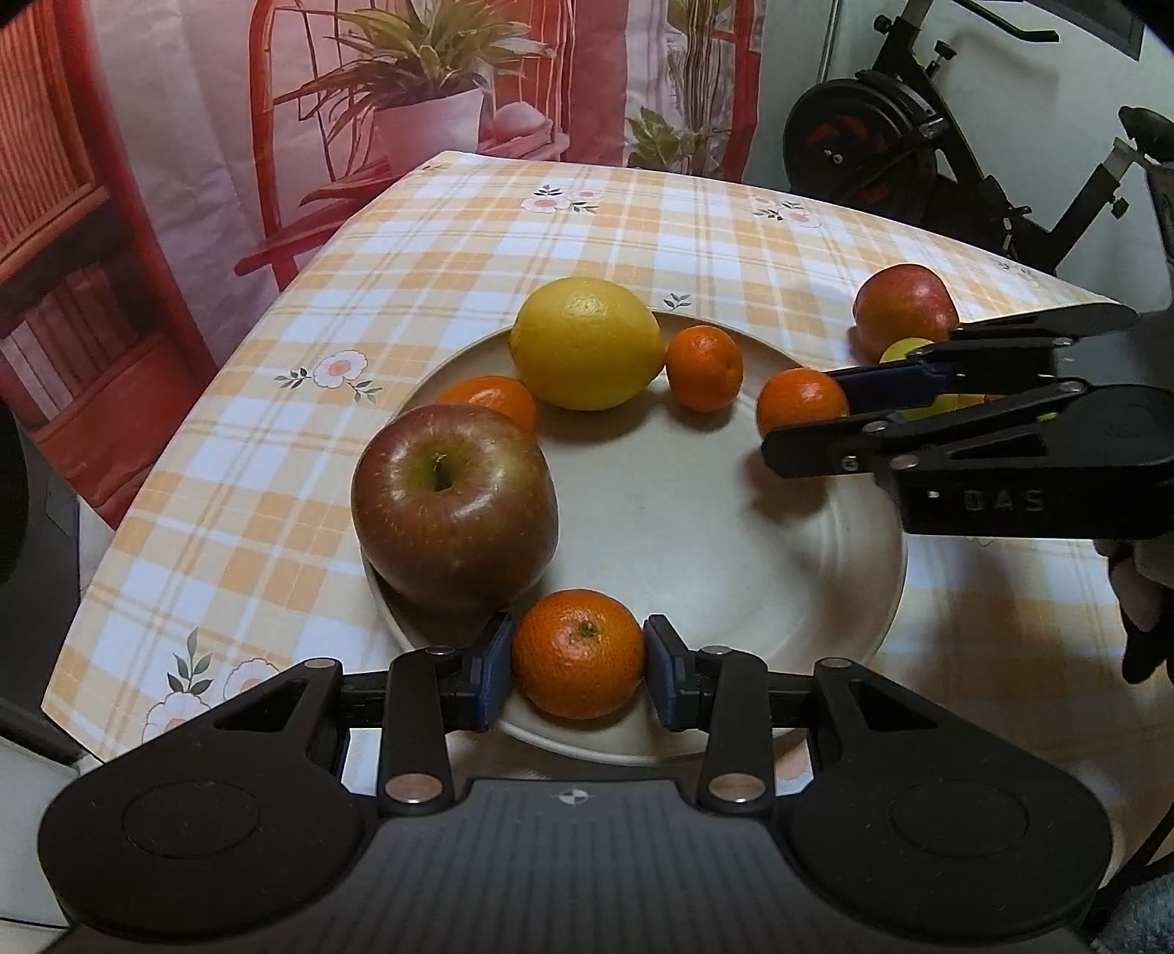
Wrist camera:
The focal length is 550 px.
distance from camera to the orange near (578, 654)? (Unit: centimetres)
About 13.2 cm from the camera.

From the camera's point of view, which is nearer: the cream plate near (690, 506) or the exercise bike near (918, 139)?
the cream plate

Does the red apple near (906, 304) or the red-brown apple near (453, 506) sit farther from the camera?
The red apple is more distant.

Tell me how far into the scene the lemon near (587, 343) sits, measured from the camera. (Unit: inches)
It's 7.9 in away.

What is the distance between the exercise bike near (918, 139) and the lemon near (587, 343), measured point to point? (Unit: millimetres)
Around 1301 mm, point to point.

